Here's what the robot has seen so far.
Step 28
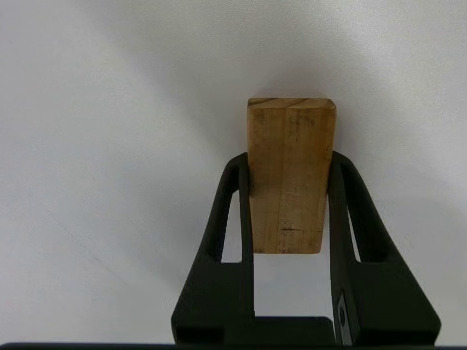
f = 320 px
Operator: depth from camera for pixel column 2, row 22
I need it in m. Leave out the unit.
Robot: 0.110
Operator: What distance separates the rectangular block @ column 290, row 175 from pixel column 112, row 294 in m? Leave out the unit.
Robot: 0.102
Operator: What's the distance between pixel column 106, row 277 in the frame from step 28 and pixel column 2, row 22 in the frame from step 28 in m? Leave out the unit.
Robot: 0.107
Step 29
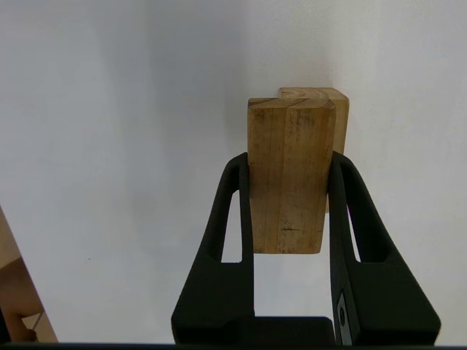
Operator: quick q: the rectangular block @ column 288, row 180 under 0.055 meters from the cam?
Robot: No.
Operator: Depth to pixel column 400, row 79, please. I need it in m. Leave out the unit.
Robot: 0.164
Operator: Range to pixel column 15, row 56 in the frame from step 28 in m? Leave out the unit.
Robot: 0.114
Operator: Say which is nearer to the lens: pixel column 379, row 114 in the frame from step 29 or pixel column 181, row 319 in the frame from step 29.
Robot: pixel column 181, row 319 in the frame from step 29
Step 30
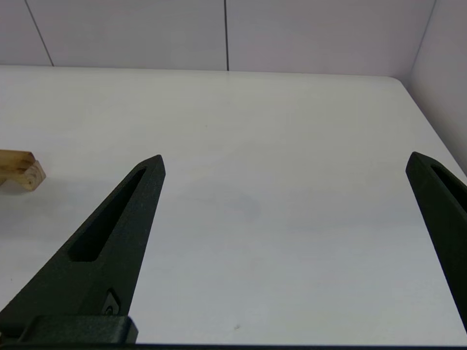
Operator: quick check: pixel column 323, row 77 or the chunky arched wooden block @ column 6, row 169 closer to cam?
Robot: chunky arched wooden block @ column 6, row 169
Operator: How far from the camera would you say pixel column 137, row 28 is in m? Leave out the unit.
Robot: 0.633
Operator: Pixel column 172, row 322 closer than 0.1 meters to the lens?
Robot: No.
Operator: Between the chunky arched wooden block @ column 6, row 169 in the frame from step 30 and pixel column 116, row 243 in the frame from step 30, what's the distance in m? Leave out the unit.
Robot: 0.370
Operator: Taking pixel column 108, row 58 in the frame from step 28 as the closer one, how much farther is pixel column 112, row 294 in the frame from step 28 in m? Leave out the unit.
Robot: 0.041
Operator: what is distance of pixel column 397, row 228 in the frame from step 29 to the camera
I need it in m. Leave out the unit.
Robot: 0.200
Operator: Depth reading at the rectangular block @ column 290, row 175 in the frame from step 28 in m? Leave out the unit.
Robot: 0.133
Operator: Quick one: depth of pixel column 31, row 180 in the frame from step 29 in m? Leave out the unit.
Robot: 0.186
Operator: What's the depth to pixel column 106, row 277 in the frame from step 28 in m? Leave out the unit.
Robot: 0.150
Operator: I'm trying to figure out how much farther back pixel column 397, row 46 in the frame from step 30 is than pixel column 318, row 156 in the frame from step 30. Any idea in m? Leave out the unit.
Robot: 0.167
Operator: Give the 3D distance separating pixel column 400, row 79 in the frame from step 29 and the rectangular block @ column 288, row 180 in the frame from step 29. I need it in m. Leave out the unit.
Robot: 0.091
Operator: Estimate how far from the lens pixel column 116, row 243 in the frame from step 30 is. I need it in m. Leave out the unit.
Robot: 0.082
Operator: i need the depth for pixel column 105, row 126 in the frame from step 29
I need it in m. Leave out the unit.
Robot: 0.174
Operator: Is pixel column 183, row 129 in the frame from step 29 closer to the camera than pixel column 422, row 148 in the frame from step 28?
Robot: No.
